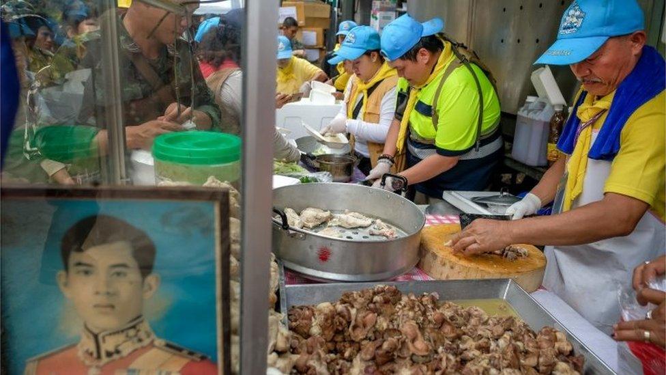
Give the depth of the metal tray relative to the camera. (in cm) Depth: 132 cm.
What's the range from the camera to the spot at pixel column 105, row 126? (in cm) 104 cm or so.
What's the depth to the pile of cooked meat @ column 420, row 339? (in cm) It's about 108 cm away.
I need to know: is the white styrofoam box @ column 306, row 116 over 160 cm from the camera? Yes.
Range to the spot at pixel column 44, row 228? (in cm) 82 cm, roughly.
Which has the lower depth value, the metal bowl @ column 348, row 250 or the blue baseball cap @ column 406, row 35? The metal bowl is nearer.
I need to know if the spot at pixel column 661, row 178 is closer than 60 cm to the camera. No.
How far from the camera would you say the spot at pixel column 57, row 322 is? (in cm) Maybe 84 cm.
